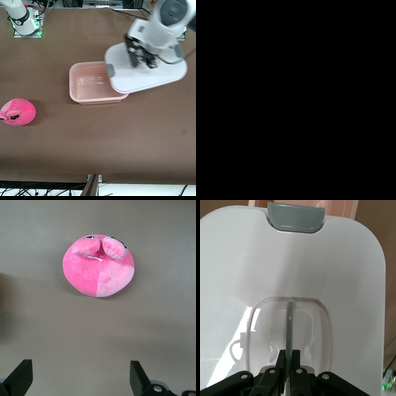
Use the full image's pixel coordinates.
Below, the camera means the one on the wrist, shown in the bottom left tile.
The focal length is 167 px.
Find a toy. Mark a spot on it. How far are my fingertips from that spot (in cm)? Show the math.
Where the fingertips would meet: at (83, 364), depth ~ 16.4 cm
Toy: at (98, 265), depth ~ 37.8 cm
Ahead = object depth - fingertip depth = 37.8 - 16.4 = 21.4 cm
Right of the fingertips ~ 2.1 cm
Down from the fingertips ~ -14.7 cm
Total distance = sqrt(ahead**2 + right**2 + down**2) = sqrt(21.4**2 + 2.1**2 + (-14.7)**2) = 26.0 cm
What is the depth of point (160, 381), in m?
0.572
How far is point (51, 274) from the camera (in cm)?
52.3
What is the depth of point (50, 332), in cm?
56.1
